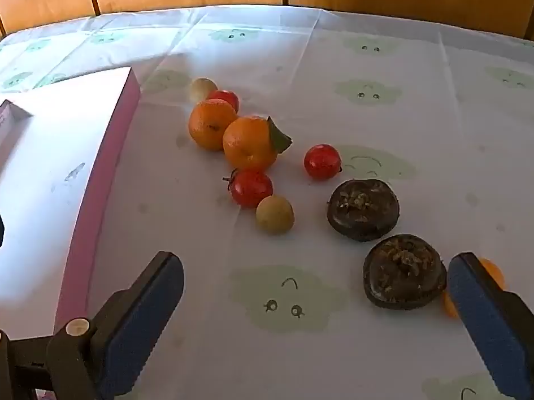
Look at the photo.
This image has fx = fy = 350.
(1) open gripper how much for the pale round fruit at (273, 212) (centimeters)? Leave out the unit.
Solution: 2.4
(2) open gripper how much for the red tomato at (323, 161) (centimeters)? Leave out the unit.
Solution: 2.6
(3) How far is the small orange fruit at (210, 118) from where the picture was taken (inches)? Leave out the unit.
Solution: 9.9
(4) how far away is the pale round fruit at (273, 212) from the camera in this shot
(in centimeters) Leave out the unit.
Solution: 21.1
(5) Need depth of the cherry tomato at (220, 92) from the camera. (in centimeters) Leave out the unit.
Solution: 28.8
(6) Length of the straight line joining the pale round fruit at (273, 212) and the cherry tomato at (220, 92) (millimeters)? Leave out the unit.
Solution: 130
